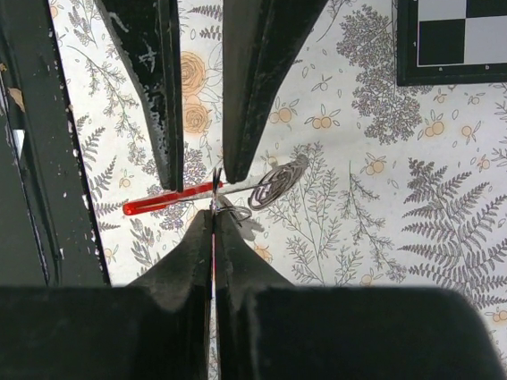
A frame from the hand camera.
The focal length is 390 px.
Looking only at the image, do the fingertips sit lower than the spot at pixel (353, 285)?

No.

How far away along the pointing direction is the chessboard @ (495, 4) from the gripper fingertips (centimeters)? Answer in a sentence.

The approach-axis offset between the TCP and the chessboard @ (495, 4) is 21.0 cm.

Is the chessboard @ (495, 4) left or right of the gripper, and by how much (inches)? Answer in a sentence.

For the fingers to line up with the chessboard @ (495, 4), the hand should shift 8.6 in right.

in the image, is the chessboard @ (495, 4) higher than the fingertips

Yes.

